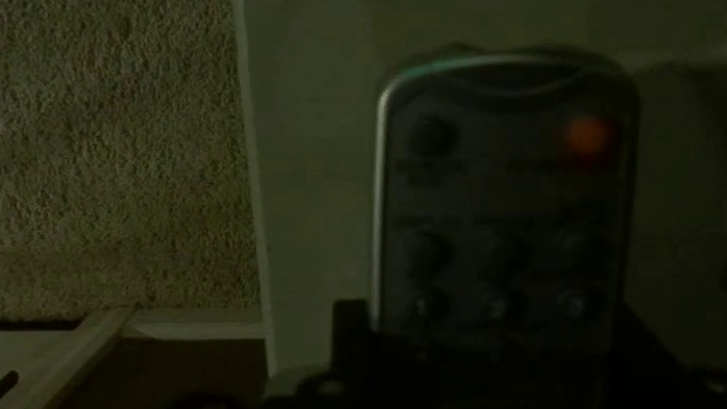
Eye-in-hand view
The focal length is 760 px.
estimated depth of the grey remote control seen at x=505, y=200: 5.5 in
the point at x=35, y=213 depth from viewpoint: 37.1 in
sensor-to-point at x=576, y=109 distance: 5.4 in
